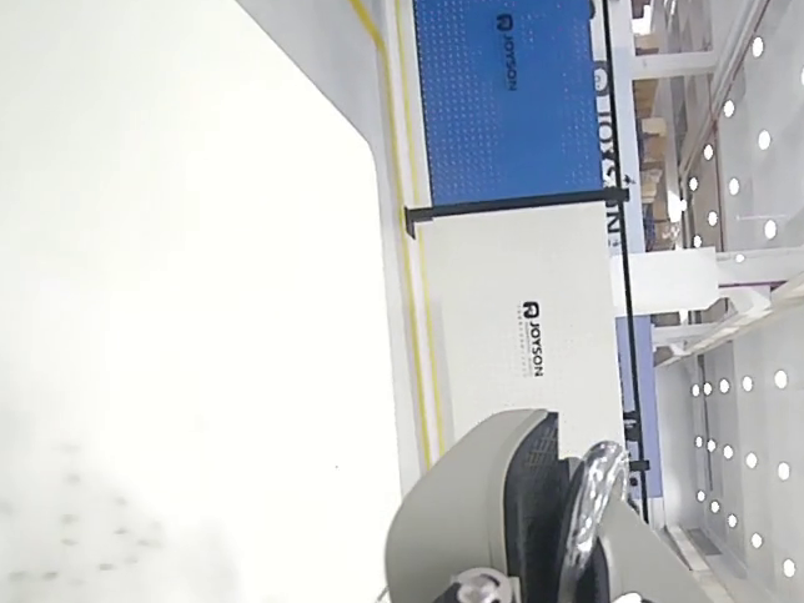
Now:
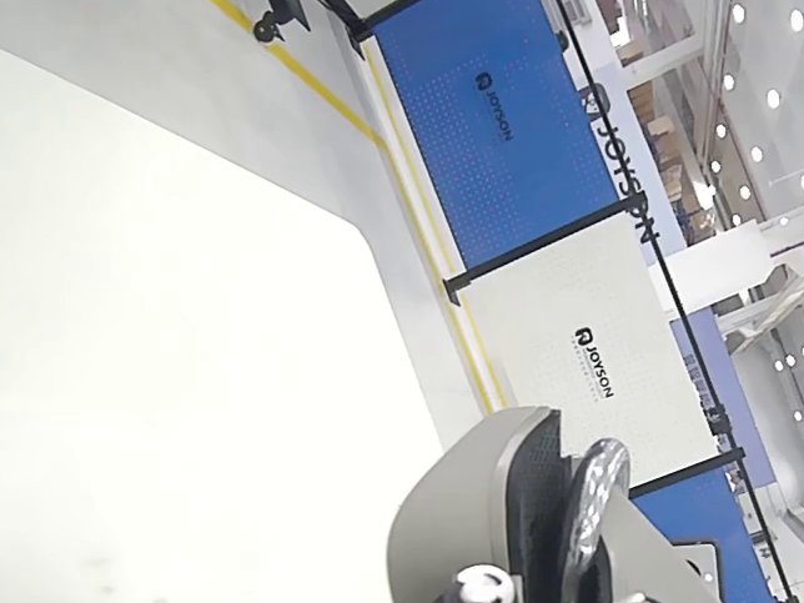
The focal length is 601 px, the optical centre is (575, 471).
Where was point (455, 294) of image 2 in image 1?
[413, 225]
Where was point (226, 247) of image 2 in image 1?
[252, 136]
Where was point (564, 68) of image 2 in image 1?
[587, 36]
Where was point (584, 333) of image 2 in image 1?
[532, 307]
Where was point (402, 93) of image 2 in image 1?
[418, 2]
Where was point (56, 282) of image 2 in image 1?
[90, 131]
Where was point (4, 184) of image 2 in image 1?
[63, 6]
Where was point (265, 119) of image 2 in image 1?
out of view
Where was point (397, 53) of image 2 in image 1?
out of view
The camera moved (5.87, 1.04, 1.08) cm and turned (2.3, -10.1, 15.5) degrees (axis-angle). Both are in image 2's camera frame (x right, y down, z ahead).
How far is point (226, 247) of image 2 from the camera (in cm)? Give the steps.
Same point in image 1: (252, 136)
Lens distortion: too large to triangulate
Estimated depth ~ 43.2 cm
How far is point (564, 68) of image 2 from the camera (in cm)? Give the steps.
Same point in image 1: (587, 36)
Lens distortion: too large to triangulate
Estimated depth ~ 293.1 cm
